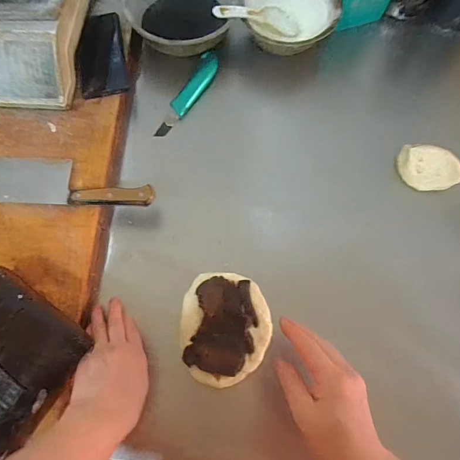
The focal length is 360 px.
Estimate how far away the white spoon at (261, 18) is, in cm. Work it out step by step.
Edge pixels: (213, 7), (299, 33)
Real span across the line of sight ≈ 14.9 cm
Apparent span = √((299 - 213)² + (33 - 7)²) = 90 px
Distance from the camera = focal length × real span / apparent span = 360 × 14.9 / 90 = 59.6 cm
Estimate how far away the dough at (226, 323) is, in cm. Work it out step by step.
Edge pixels: (226, 272), (226, 388)
Real span across the line of sight ≈ 15.4 cm
Apparent span = 388 - 272 = 116 px
Distance from the camera = focal length × real span / apparent span = 360 × 15.4 / 116 = 47.8 cm
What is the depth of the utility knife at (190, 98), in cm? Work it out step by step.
Edge pixels: (214, 50), (158, 136)
Real span across the line of sight ≈ 16.9 cm
Apparent span = √((214 - 158)² + (136 - 50)²) = 103 px
Distance from the camera = focal length × real span / apparent span = 360 × 16.9 / 103 = 59.1 cm
